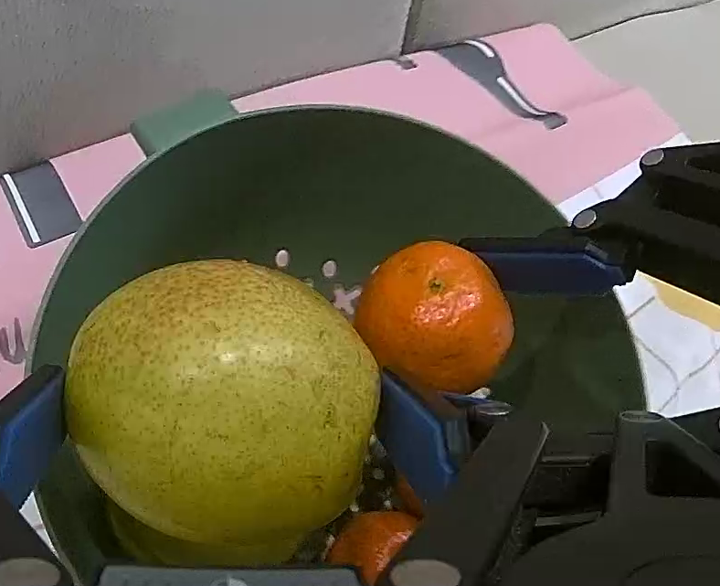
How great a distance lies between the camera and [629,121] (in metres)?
0.38

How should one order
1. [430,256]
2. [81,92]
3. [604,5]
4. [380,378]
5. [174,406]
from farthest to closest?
1. [604,5]
2. [81,92]
3. [430,256]
4. [380,378]
5. [174,406]

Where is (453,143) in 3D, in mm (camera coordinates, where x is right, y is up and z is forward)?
(33, 50, 228)

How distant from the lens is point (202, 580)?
0.06 m

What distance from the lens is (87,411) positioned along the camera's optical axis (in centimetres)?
11.7

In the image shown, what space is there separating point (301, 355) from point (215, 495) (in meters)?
0.03

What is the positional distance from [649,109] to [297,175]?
0.895 ft

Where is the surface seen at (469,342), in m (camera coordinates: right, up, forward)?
(0.029, -0.013, 0.180)

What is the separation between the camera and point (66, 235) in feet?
0.83

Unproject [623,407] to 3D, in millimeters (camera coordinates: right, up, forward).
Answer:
(90, -40, 218)

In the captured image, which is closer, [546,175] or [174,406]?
[174,406]

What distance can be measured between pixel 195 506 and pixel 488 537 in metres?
0.06

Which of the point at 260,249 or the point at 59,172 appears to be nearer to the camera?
the point at 260,249

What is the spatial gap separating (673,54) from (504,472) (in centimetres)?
53.3

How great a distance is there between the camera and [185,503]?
0.12 meters

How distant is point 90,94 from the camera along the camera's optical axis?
0.877 feet

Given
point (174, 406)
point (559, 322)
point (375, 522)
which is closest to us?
point (174, 406)

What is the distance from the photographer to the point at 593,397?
0.23m

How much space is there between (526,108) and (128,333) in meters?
0.31

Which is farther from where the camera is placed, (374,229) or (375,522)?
(374,229)

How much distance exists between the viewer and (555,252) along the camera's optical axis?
180 mm

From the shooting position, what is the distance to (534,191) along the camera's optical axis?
229 millimetres

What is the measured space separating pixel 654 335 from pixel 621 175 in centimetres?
9.6
